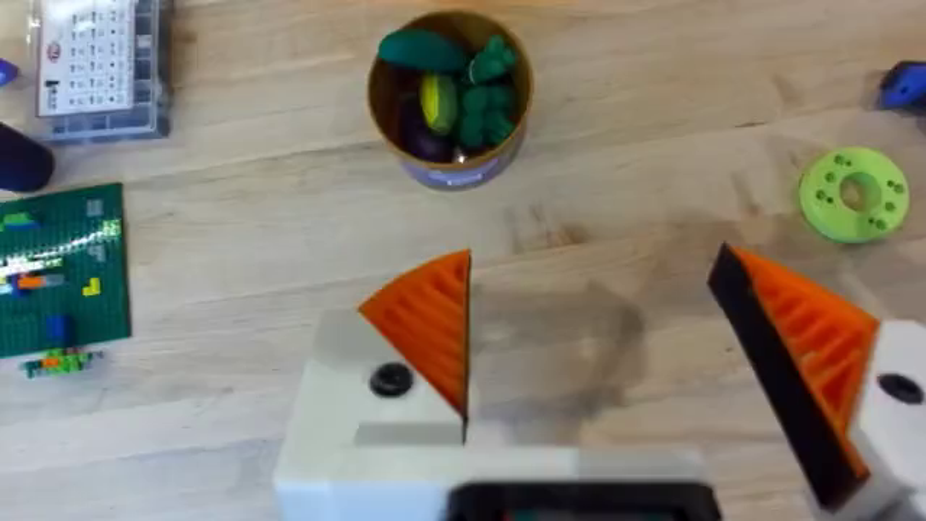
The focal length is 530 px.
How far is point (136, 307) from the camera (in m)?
0.442
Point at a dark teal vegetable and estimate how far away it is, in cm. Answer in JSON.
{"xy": [421, 49], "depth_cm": 40.2}
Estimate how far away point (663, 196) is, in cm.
42.8
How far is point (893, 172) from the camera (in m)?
0.410
